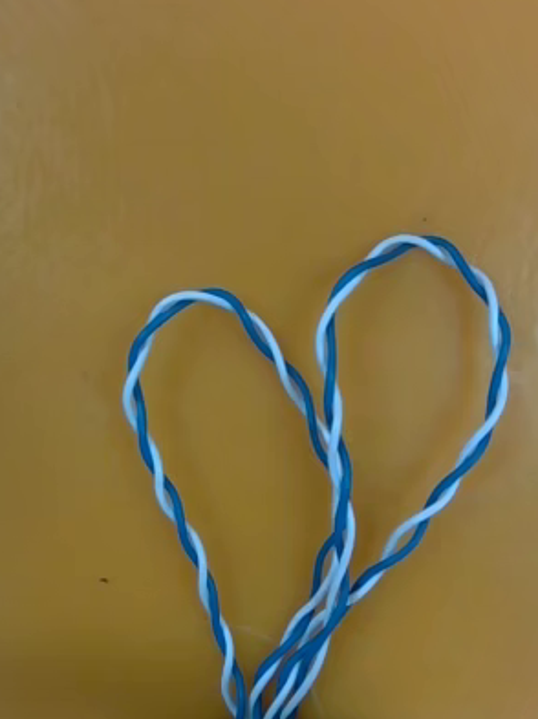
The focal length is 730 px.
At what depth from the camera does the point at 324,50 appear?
97 mm

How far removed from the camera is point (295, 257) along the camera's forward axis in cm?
9.8

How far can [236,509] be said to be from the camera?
0.100 meters

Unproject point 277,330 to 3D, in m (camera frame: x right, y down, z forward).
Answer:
(0.001, -0.004, 0.099)

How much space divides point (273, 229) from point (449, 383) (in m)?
0.032

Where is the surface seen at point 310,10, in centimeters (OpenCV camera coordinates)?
(0.5, -4.6, 9.7)

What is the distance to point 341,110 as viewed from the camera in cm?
9.7

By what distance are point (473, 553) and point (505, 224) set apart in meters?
0.045

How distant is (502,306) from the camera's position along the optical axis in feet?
0.322

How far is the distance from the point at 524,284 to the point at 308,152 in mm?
34

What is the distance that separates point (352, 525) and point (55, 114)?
6.9 cm

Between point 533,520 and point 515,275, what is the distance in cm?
3.4

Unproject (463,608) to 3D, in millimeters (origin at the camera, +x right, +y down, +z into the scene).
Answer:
(28, 35, 100)

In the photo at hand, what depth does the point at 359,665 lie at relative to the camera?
101 millimetres

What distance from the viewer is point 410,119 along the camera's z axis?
0.097m

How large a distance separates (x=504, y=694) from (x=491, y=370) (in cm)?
4.7

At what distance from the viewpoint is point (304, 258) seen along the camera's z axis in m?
0.098

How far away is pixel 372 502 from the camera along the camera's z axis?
100 mm
